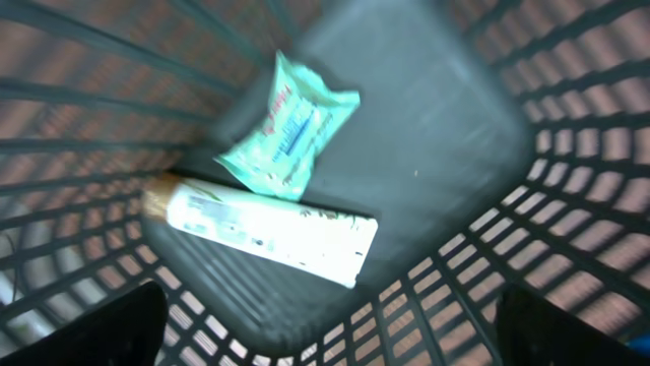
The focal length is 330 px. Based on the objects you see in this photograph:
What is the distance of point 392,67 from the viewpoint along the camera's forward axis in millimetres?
303

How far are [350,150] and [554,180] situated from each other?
171 mm

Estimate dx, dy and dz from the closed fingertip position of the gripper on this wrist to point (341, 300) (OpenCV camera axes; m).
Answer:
(0.017, 0.088, 0.251)

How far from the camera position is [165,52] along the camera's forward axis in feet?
0.623

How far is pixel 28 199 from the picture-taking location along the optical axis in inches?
8.25

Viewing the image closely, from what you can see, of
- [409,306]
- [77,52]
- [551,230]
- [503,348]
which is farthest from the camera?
[409,306]

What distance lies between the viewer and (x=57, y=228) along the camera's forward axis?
0.808 feet

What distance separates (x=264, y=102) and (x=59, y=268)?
0.707 feet

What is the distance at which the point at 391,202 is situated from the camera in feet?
1.069

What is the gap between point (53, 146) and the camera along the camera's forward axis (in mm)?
189

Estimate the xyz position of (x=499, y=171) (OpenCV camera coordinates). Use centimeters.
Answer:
(16.1, -1.2, 30.6)

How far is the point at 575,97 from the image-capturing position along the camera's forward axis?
220 mm

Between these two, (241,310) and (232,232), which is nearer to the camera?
(232,232)

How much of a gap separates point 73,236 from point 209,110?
149mm

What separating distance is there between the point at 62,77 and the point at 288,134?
0.513 feet

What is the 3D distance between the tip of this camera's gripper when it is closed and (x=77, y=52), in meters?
0.159

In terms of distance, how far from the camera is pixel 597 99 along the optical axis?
0.673ft

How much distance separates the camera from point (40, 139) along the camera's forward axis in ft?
0.580

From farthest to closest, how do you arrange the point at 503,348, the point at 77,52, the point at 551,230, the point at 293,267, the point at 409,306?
1. the point at 293,267
2. the point at 409,306
3. the point at 551,230
4. the point at 77,52
5. the point at 503,348

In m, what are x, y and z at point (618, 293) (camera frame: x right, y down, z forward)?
(0.149, 0.056, 0.167)

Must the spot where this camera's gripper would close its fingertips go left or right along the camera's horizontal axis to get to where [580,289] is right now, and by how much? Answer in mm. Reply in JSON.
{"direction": "right", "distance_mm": 144}

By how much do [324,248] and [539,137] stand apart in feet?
0.704

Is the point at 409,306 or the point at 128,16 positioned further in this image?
the point at 409,306

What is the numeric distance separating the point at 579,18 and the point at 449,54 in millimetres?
123

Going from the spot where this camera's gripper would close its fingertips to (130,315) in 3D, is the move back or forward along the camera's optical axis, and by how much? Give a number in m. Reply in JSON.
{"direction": "back", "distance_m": 0.019}

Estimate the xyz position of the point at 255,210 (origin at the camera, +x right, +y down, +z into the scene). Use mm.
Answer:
(-65, 24, 301)

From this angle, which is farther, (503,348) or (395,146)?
(395,146)
